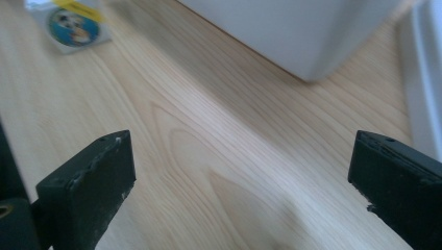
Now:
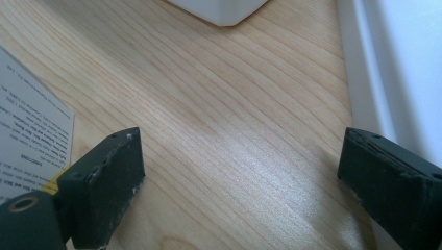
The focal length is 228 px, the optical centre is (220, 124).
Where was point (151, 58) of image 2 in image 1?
[252, 103]
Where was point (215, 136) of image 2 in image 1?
[307, 172]
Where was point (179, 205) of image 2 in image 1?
[286, 222]
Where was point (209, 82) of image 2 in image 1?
[298, 127]
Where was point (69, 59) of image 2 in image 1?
[189, 100]
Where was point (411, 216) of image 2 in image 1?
on the gripper
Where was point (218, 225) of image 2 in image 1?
[315, 239]
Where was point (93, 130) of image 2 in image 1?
[216, 159]
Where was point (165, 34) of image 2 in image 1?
[260, 83]
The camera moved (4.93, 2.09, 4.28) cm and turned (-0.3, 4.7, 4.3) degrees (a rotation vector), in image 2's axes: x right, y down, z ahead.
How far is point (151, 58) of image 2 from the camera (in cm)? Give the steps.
Same point in image 1: (252, 103)
Lens distortion: small
Without the rotation = (252, 103) rotated by (0.3, -4.7, -4.3) degrees = (231, 100)
Disparity in x = 231 - 151 = 80 px
Pixels from centre = 231 - 220 = 11 px
Depth = (focal length * move right - pixels from centre * move ahead) / disparity = (228 * 4.93 - 11 * 4.28) / 80 = (1124.04 - 47.08) / 80 = 1076.96 / 80 = 13.5 cm
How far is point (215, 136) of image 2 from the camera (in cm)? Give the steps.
Same point in image 1: (307, 172)
Lens distortion: small
Without the rotation = (307, 172) rotated by (0.3, -4.7, -4.3) degrees = (289, 164)
Disparity in x = 289 - 215 = 74 px
Pixels from centre = 289 - 220 = 69 px
Depth = (focal length * move right - pixels from centre * move ahead) / disparity = (228 * 4.93 - 69 * 4.28) / 74 = (1124.04 - 295.32) / 74 = 828.72 / 74 = 11.2 cm
